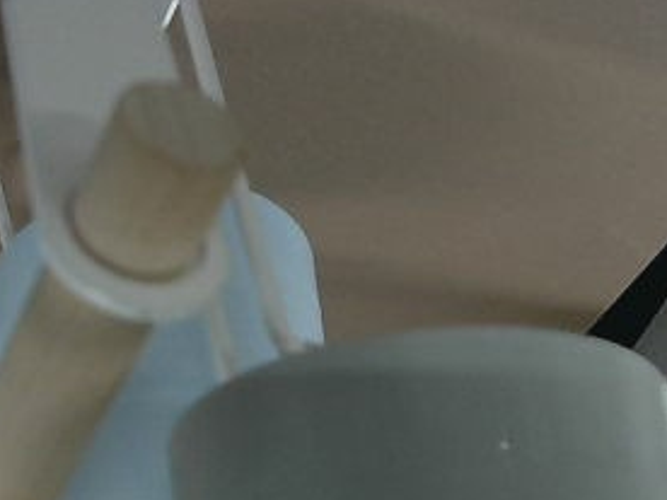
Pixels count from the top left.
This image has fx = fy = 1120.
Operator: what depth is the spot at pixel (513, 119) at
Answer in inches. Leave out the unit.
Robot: 14.5
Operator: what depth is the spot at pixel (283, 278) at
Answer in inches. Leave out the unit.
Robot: 9.1
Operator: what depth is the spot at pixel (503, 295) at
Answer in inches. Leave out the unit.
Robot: 17.4
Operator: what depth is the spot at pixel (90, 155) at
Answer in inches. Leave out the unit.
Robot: 4.6
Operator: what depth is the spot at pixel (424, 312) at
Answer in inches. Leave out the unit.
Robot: 17.1
